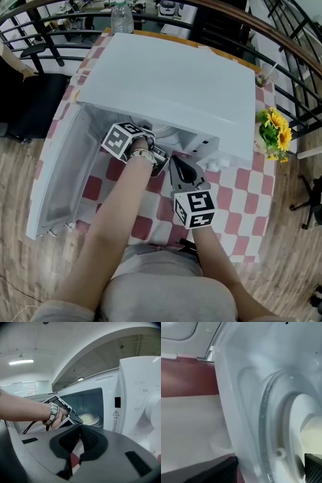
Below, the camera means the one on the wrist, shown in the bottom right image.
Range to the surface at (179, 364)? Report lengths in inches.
Maybe 4.7in.

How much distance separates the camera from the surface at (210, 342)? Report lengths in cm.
10.6cm.

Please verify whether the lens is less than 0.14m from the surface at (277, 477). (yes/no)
yes

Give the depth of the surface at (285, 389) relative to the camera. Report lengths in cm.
I'd estimate 13.6cm.

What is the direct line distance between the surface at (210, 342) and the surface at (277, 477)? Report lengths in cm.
Best guess: 15.2cm.

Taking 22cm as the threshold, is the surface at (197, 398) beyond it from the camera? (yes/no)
no

